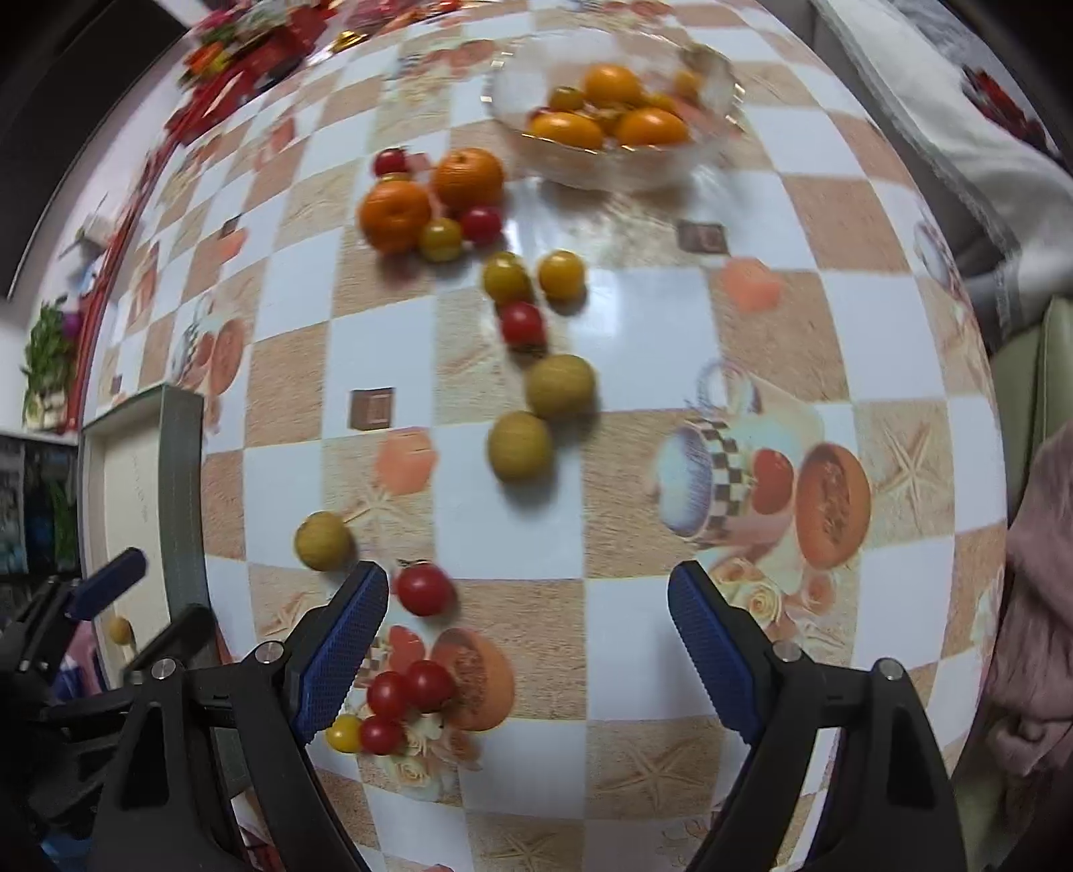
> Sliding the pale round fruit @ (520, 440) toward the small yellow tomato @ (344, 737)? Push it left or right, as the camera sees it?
left
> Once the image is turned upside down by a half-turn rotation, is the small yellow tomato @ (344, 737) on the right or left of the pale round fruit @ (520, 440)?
right
